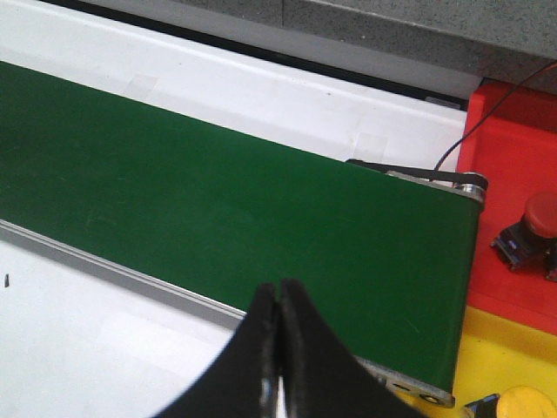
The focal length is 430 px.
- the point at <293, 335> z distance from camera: 3.4 inches.
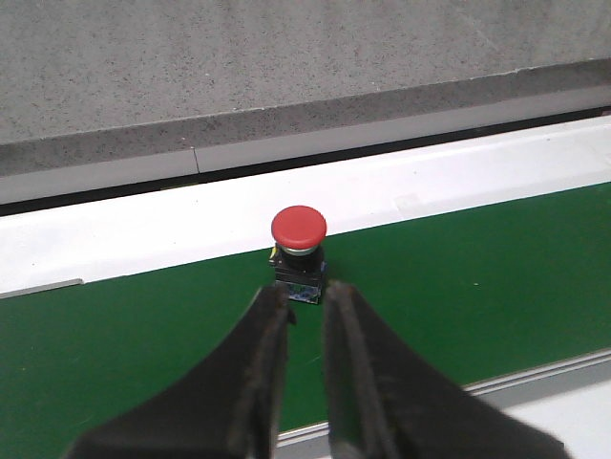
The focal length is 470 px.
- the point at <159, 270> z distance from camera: 15.0 inches.
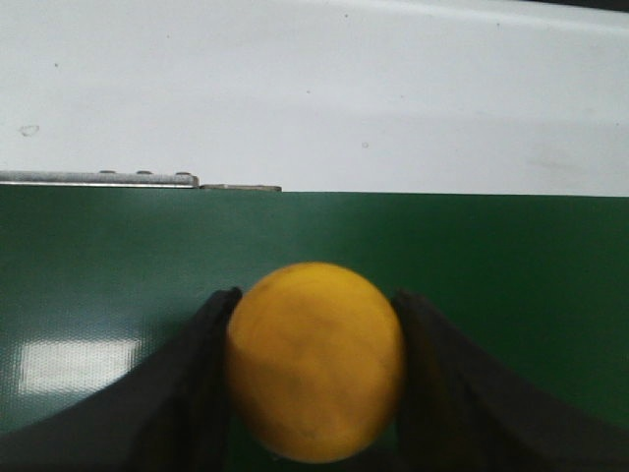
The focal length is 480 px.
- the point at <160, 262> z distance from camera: 7.0 inches.
